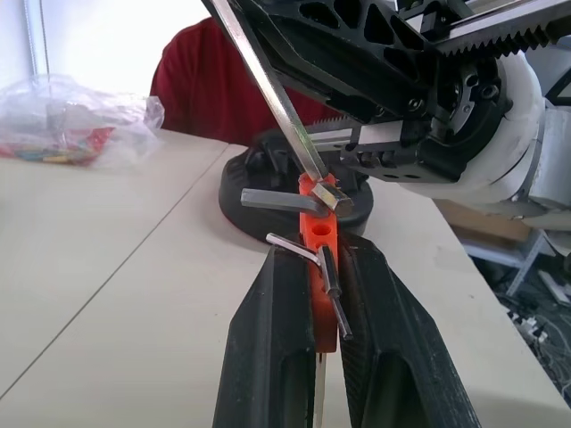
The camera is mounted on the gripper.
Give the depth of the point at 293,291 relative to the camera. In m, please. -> 0.067 metres or so.
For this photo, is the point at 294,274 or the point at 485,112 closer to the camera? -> The point at 294,274 is nearer.
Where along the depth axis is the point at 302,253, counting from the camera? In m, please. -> Somewhere near 0.076 metres.
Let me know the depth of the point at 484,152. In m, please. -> 0.125 metres, roughly.
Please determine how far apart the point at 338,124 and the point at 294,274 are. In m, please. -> 0.086 metres
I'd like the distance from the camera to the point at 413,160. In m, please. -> I'd say 0.110 metres.
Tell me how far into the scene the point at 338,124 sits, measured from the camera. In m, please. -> About 0.141 metres from the camera.
